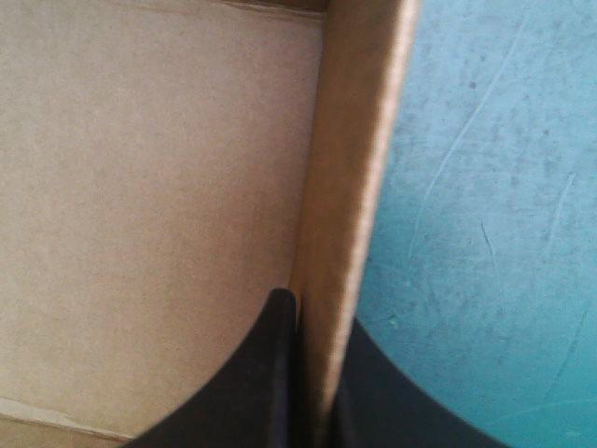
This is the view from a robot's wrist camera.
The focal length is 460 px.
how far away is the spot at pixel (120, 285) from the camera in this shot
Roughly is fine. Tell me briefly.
Depth: 18 centimeters.
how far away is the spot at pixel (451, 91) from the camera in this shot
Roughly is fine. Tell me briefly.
Depth: 17 centimeters.
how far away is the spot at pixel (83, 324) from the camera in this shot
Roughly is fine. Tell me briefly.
Depth: 18 centimeters.
